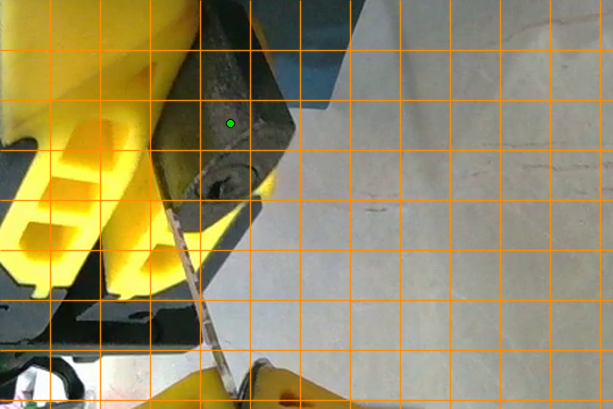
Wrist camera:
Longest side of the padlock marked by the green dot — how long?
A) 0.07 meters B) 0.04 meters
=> B
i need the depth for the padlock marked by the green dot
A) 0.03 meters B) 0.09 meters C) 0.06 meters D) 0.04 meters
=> B
